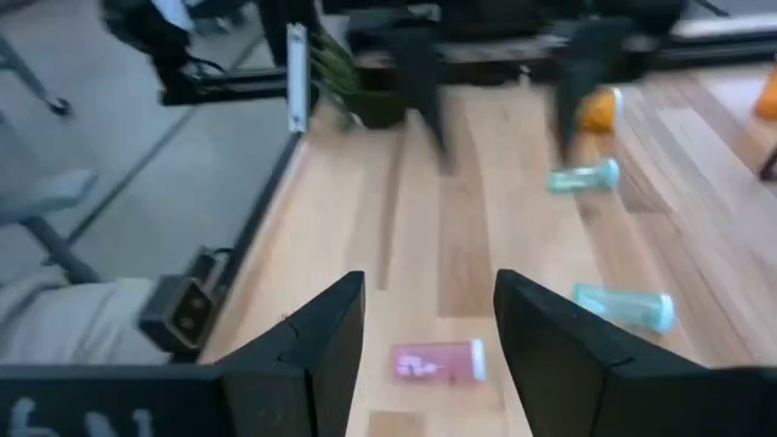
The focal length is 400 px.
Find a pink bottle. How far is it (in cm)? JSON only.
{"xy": [440, 362], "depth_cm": 28.0}
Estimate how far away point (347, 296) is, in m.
0.087
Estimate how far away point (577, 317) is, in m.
0.075
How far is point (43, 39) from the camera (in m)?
3.870
